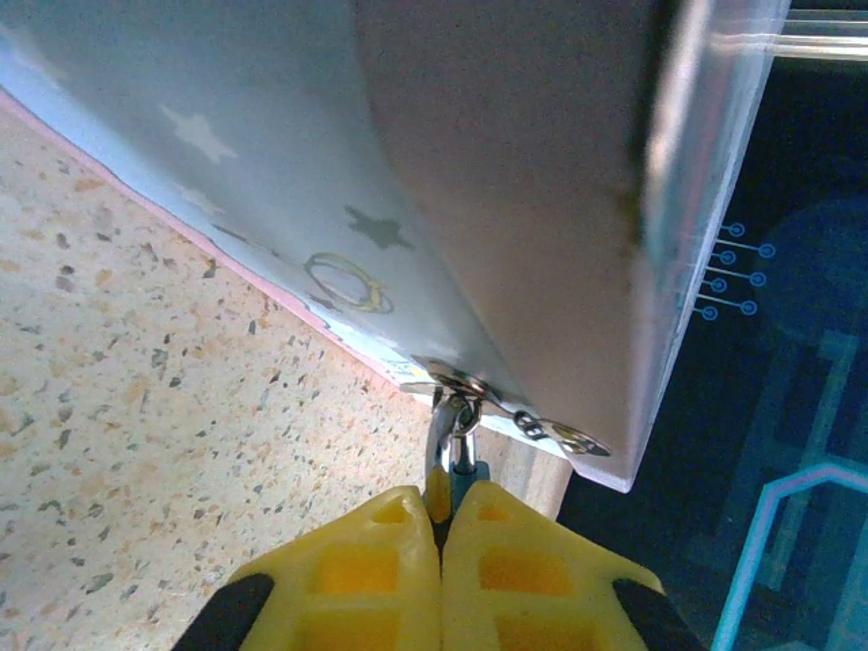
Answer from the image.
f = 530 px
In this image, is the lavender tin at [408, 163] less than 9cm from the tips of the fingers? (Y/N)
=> Y
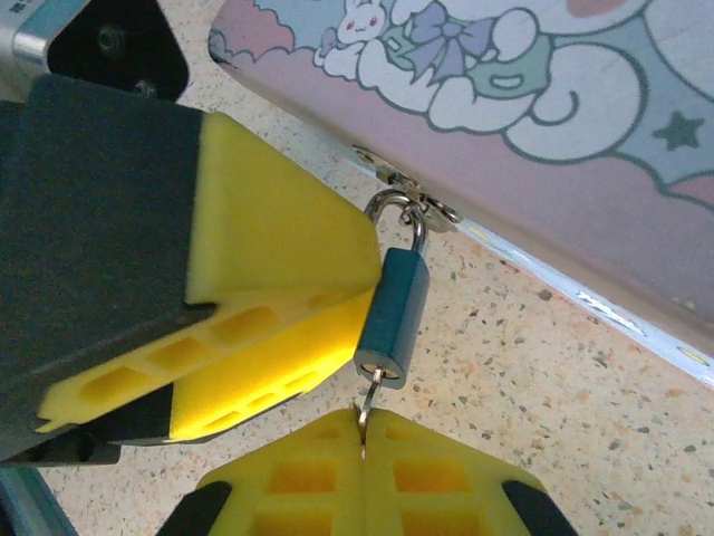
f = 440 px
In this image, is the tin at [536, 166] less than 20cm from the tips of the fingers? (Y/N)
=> Y
